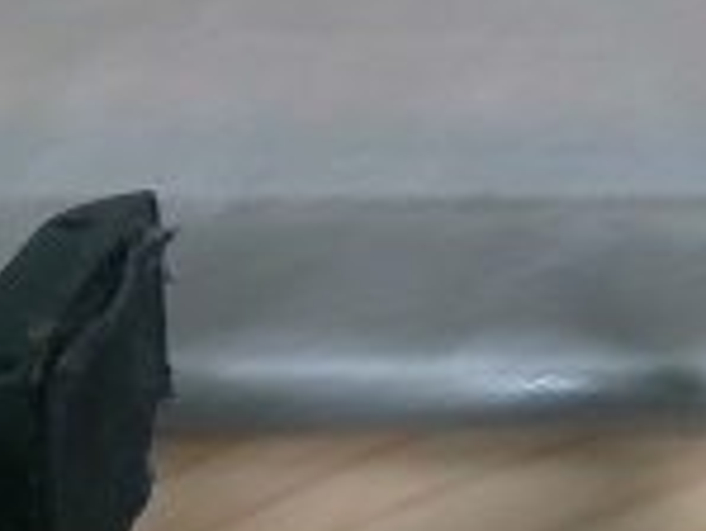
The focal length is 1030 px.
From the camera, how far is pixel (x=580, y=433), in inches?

4.6 in

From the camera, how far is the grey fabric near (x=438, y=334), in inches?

4.8 in

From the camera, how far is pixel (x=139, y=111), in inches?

5.2 in

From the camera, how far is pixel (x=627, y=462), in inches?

4.5 in

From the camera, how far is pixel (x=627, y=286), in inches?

4.9 in

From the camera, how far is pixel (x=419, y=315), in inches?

4.8 in

